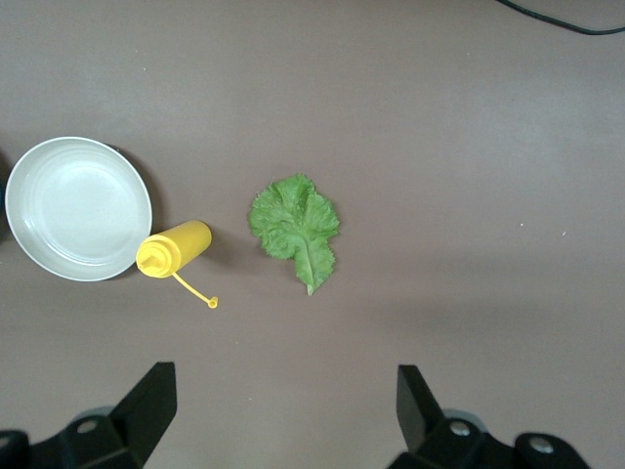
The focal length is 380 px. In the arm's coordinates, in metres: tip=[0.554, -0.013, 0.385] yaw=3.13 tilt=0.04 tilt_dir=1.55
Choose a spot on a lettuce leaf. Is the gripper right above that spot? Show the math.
Lettuce leaf: pixel (294, 220)
Where the gripper would land: (304, 238)
Gap right in the image ≈ -0.014 m
Gap up in the image ≈ 0.025 m
Image right, in the arm's axes = (cos(yaw), sin(yaw)) = (cos(3.13), sin(3.13)) = (-1.000, 0.012)
Image up, in the arm's axes = (-sin(yaw), cos(yaw)) = (-0.012, -1.000)
Move = gap right × image right + gap up × image up = -0.014 × (-1.000, 0.012) + 0.025 × (-0.012, -1.000) = (0.014, -0.025) m
Target = tip + move = (0.554, -0.013) + (0.014, -0.025) = (0.568, -0.038) m
Distance to move = √(0.014² + (-0.025)²) = 0.029 m
Lined up (within 0.02 m)? 0.029 ≥ 0.02, so no
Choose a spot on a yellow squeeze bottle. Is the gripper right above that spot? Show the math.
Yellow squeeze bottle: pixel (170, 249)
Where the gripper would land: (304, 238)
Gap right in the image ≈ -0.141 m
Gap up in the image ≈ 0.010 m, ignoring height (the point only appears below the landing spot because of the viewpoint)
Image right, in the arm's axes = (cos(yaw), sin(yaw)) = (cos(3.13), sin(3.13)) = (-1.000, 0.012)
Image up, in the arm's axes = (-sin(yaw), cos(yaw)) = (-0.012, -1.000)
Move = gap right × image right + gap up × image up = -0.141 × (-1.000, 0.012) + 0.010 × (-0.012, -1.000) = (0.141, -0.012) m
Target = tip + move = (0.554, -0.013) + (0.141, -0.012) = (0.695, -0.025) m
Distance to move = √(0.141² + (-0.012)²) = 0.142 m
Lined up (within 0.02 m)? 0.142 ≥ 0.02, so no
